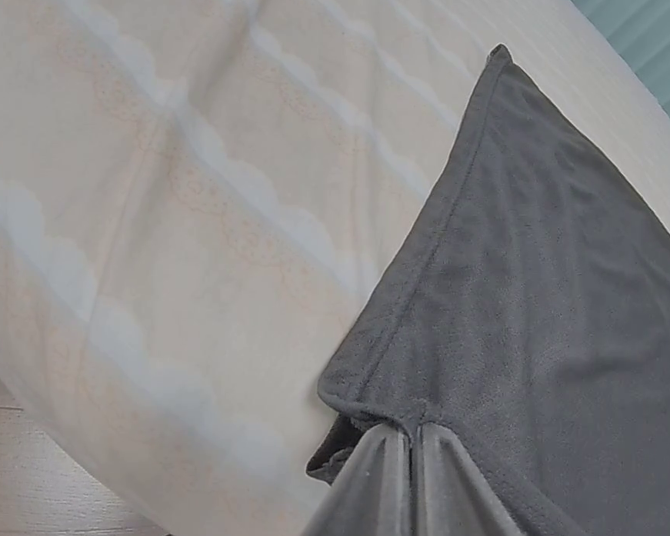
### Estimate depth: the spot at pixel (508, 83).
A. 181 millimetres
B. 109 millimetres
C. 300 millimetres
C.

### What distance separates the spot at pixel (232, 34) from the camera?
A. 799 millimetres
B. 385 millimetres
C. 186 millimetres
C.

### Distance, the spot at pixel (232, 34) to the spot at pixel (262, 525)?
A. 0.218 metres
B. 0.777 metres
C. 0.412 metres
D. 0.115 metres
A.

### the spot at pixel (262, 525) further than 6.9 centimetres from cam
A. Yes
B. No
A.

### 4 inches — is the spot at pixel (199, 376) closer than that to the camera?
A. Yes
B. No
B.

